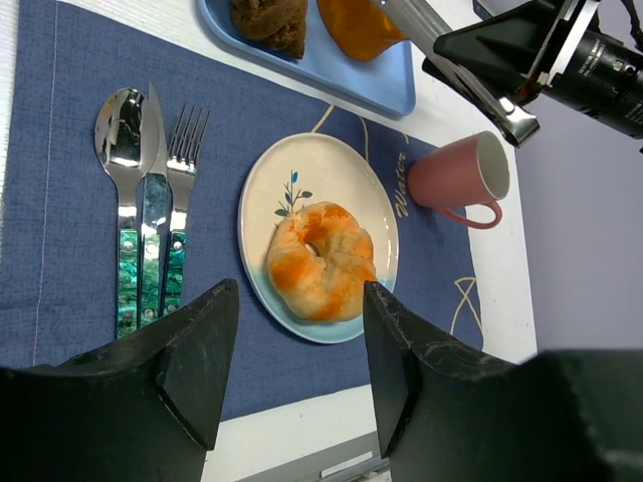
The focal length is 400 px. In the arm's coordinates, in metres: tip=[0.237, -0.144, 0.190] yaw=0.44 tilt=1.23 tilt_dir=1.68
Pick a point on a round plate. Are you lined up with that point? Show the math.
Round plate: at (306, 170)
Where the gripper would land if lowered vertically: (142, 307)
Error right in the image ≈ 0.144 m
Error up in the image ≈ 0.141 m
Image right, in the arm's axes = (cos(yaw), sin(yaw)) = (cos(0.44), sin(0.44)) = (0.905, 0.426)
Image up, in the arm's axes = (-sin(yaw), cos(yaw)) = (-0.426, 0.905)
Move = error right × image right + error up × image up = 0.144 × (0.905, 0.426) + 0.141 × (-0.426, 0.905) = (0.070, 0.189) m
Goal = tip + move = (0.237, -0.144) + (0.070, 0.189) = (0.307, 0.045) m
Distance to move = √(0.070² + 0.189²) = 0.202 m
Lined up (within 0.02 m)? 0.202 ≥ 0.02, so no
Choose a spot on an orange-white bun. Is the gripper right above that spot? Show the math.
Orange-white bun: at (319, 286)
Where the gripper would land if lowered vertically: (142, 307)
Error right in the image ≈ 0.133 m
Error up in the image ≈ 0.021 m
Image right, in the arm's axes = (cos(yaw), sin(yaw)) = (cos(0.44), sin(0.44)) = (0.905, 0.426)
Image up, in the arm's axes = (-sin(yaw), cos(yaw)) = (-0.426, 0.905)
Move = error right × image right + error up × image up = 0.133 × (0.905, 0.426) + 0.021 × (-0.426, 0.905) = (0.111, 0.076) m
Goal = tip + move = (0.237, -0.144) + (0.111, 0.076) = (0.348, -0.068) m
Distance to move = √(0.111² + 0.076²) = 0.135 m
Lined up (within 0.02 m)? 0.135 ≥ 0.02, so no
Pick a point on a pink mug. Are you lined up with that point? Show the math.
Pink mug: at (465, 173)
Where the gripper would land if lowered vertically: (142, 307)
Error right in the image ≈ 0.307 m
Error up in the image ≈ 0.159 m
Image right, in the arm's axes = (cos(yaw), sin(yaw)) = (cos(0.44), sin(0.44)) = (0.905, 0.426)
Image up, in the arm's axes = (-sin(yaw), cos(yaw)) = (-0.426, 0.905)
Move = error right × image right + error up × image up = 0.307 × (0.905, 0.426) + 0.159 × (-0.426, 0.905) = (0.210, 0.275) m
Goal = tip + move = (0.237, -0.144) + (0.210, 0.275) = (0.447, 0.131) m
Distance to move = √(0.210² + 0.275²) = 0.346 m
Lined up (within 0.02 m)? 0.346 ≥ 0.02, so no
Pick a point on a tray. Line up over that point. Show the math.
Tray: at (383, 84)
Where the gripper would land if lowered vertically: (142, 307)
Error right in the image ≈ 0.268 m
Error up in the image ≈ 0.294 m
Image right, in the arm's axes = (cos(yaw), sin(yaw)) = (cos(0.44), sin(0.44)) = (0.905, 0.426)
Image up, in the arm's axes = (-sin(yaw), cos(yaw)) = (-0.426, 0.905)
Move = error right × image right + error up × image up = 0.268 × (0.905, 0.426) + 0.294 × (-0.426, 0.905) = (0.117, 0.380) m
Goal = tip + move = (0.237, -0.144) + (0.117, 0.380) = (0.354, 0.236) m
Distance to move = √(0.117² + 0.380²) = 0.398 m
Lined up to begin with (within 0.02 m)? 0.398 ≥ 0.02, so no
